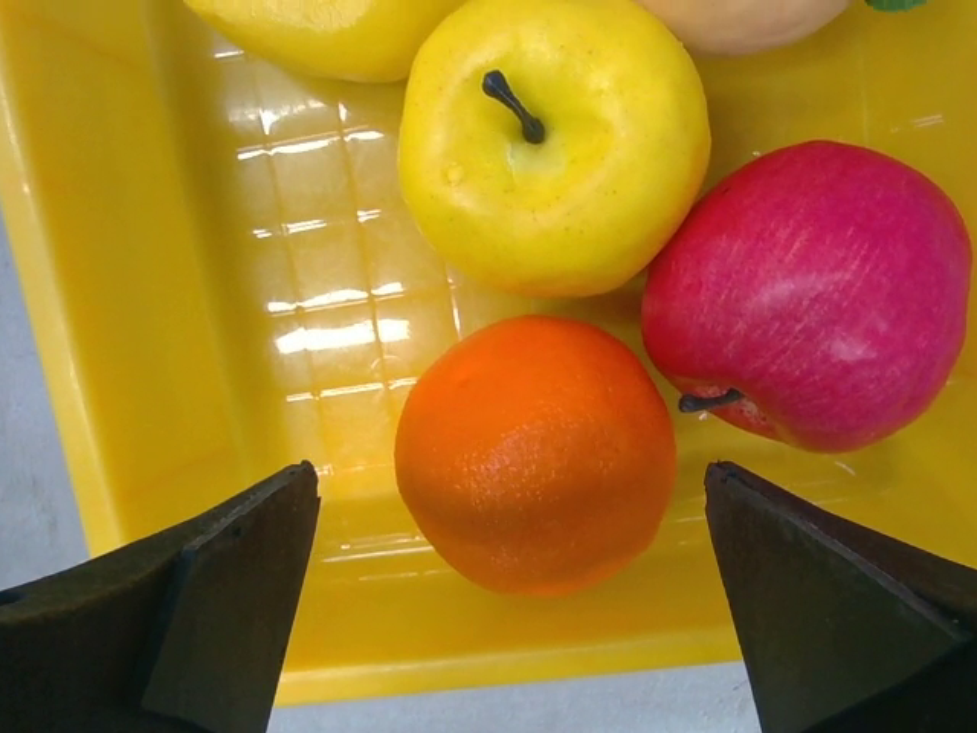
**Compare the red apple and the yellow fruit @ (333, 38): which is nearer the fingertips?**
red apple

**From the wrist camera view, is the yellow tray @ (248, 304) on the gripper's left side?**
Yes

**Teleop check — nudging the hand 5 centimetres forward, would it still be short of the yellow tray?**
Yes

**how much to nudge the hand left or right for the food @ (536, 451)
Report lengths in cm. Just the number. Use signs: + is left.**
-0.6

**how far do the fingers have to go forward to get to the food @ (536, 451)
Report lengths in cm. Just the number.**
1.1

